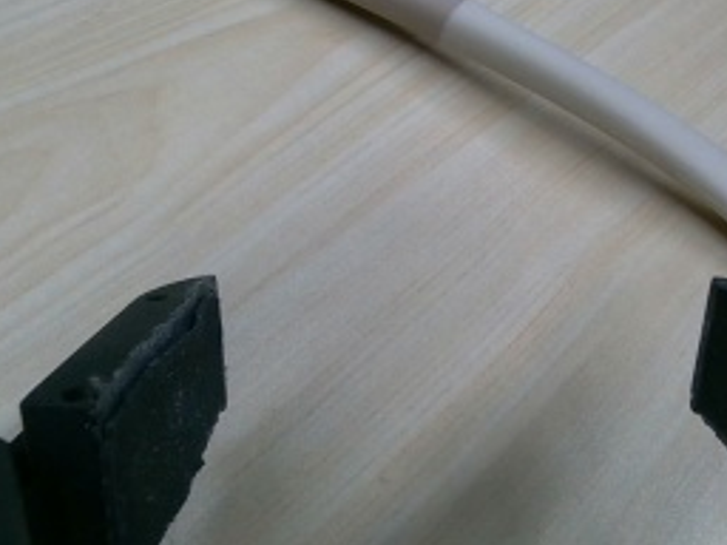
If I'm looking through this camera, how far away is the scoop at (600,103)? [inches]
6.0 inches
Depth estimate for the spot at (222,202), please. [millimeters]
147 millimeters
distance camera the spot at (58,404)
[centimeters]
6.4 centimeters
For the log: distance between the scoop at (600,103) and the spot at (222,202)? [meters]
0.097 meters
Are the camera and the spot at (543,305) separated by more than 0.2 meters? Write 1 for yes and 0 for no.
0
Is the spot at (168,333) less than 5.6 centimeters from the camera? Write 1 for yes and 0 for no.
0
